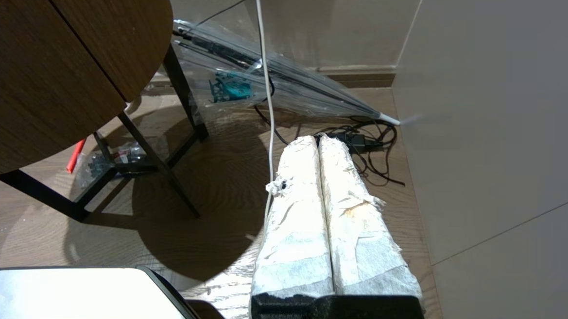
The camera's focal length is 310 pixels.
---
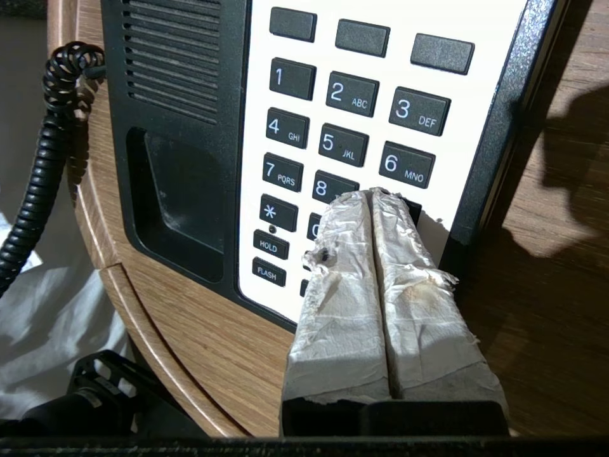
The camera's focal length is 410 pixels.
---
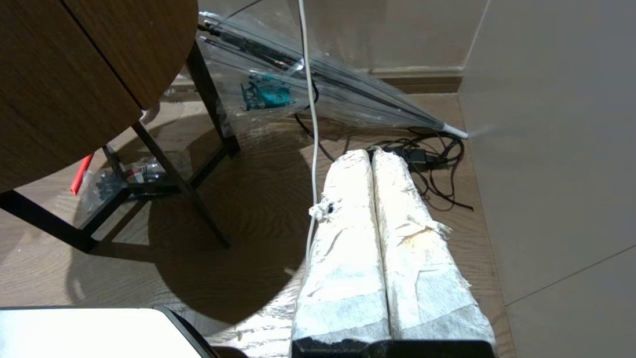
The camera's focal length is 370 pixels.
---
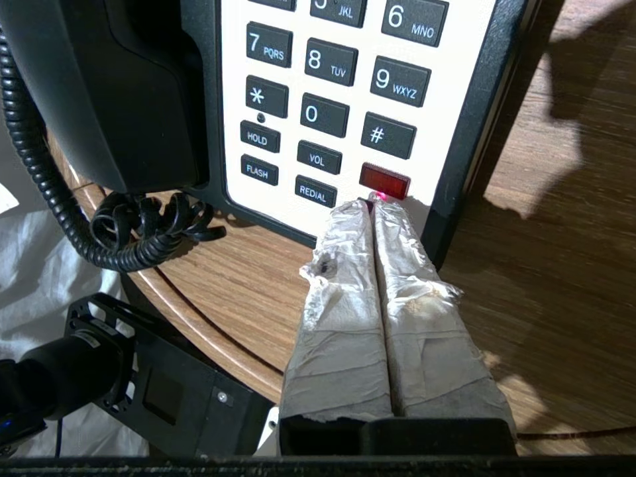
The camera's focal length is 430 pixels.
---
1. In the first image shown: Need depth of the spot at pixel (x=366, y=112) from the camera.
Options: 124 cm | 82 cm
82 cm
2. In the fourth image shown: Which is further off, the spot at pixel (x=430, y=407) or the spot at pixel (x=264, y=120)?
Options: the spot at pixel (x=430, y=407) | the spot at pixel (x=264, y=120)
the spot at pixel (x=264, y=120)
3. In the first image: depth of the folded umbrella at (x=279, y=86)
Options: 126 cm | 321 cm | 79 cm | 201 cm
79 cm
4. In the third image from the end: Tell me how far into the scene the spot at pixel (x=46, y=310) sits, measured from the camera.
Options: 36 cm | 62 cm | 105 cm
62 cm
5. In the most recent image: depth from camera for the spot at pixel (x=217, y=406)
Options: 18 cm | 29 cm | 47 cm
47 cm
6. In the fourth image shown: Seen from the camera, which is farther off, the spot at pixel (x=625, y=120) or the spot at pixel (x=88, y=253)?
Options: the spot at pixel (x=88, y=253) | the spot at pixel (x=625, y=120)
the spot at pixel (x=88, y=253)
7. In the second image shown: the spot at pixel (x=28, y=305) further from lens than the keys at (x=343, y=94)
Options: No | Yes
Yes
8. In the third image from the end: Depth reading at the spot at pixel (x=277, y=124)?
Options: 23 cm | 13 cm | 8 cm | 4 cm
13 cm
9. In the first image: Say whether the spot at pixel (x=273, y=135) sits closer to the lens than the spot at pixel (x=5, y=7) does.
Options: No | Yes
No
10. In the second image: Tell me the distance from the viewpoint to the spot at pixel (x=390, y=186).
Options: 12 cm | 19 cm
12 cm
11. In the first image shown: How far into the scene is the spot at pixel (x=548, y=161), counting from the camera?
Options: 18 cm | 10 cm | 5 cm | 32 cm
32 cm
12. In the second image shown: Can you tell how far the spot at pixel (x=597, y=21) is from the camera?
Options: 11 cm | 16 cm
11 cm
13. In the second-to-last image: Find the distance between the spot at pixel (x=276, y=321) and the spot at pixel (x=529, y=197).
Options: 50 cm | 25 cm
50 cm
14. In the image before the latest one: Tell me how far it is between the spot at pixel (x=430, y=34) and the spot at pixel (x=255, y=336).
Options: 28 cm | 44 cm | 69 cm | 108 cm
69 cm
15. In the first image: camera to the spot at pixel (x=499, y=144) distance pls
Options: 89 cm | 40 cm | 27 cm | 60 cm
40 cm
